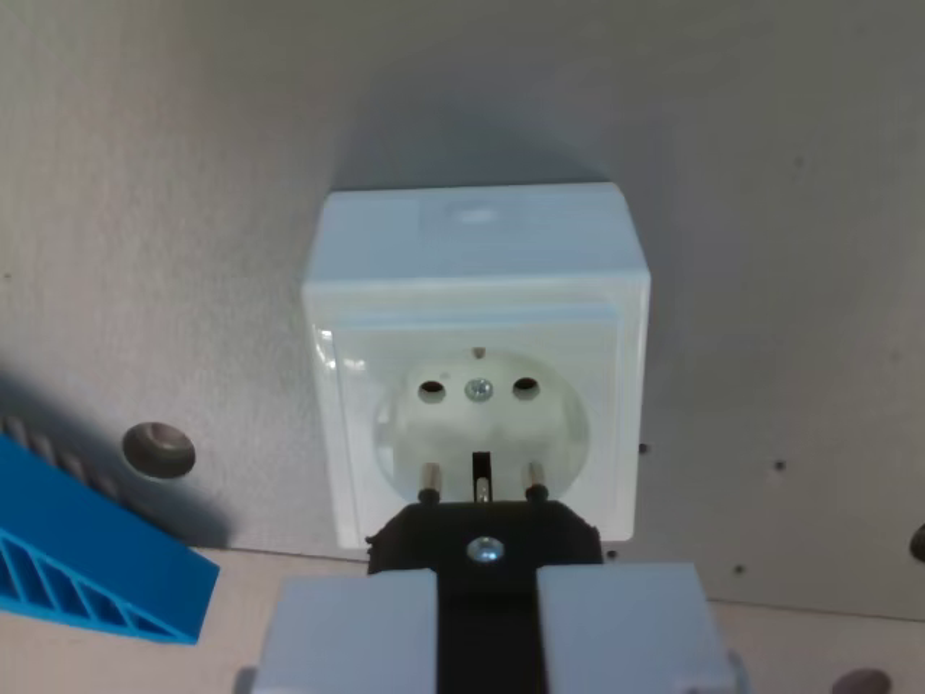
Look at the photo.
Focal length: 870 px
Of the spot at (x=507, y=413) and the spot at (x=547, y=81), the spot at (x=547, y=81) is lower.
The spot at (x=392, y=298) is 0.045m above the work surface.
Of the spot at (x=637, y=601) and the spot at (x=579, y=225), the spot at (x=637, y=601) is higher.
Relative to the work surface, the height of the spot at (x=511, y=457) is 0.036m.
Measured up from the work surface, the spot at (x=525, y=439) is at 0.035m.
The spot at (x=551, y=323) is 0.046m above the work surface.
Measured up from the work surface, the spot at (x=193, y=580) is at 0.016m.
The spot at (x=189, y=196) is 0.000m above the work surface.
